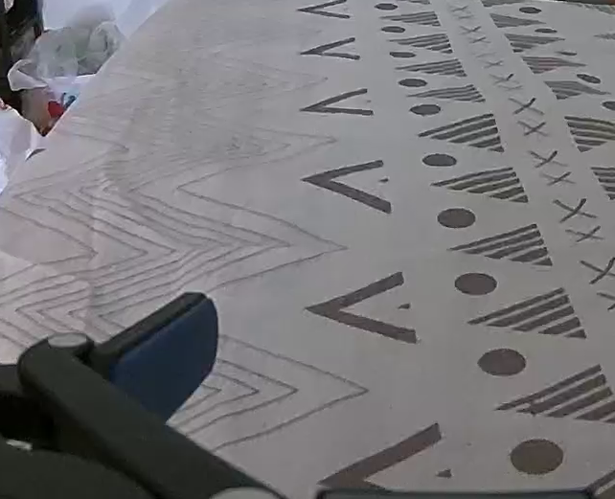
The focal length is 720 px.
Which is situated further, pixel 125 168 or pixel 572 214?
pixel 125 168

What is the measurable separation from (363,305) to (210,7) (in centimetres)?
36.5

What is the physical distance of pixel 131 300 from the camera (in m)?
0.301

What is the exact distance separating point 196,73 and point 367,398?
287mm

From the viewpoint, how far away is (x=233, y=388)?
261mm

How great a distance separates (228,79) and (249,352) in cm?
24.1

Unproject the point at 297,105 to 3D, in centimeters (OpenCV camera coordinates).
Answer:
(-0.7, -8.7, 42.9)

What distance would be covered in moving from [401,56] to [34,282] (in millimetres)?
302

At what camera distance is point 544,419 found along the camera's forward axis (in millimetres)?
249

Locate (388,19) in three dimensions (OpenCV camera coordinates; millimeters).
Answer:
(62, -182, 544)

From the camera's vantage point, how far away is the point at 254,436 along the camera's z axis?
9.62 inches

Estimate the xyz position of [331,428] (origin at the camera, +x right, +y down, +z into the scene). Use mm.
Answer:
(7, 64, 248)

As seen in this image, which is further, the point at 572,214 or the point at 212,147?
the point at 212,147

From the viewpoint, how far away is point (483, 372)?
0.270 meters

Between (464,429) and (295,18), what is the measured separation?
0.393 m

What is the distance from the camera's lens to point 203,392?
0.853 ft

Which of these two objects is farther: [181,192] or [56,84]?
[56,84]

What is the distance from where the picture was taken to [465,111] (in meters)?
0.414

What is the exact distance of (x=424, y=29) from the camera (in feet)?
1.743

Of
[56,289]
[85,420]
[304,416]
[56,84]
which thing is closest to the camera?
[85,420]

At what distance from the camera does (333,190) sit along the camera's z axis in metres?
0.357

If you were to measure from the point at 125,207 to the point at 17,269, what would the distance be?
0.218 feet

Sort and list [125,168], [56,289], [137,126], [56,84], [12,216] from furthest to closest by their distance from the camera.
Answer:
[56,84] > [137,126] > [125,168] > [12,216] > [56,289]
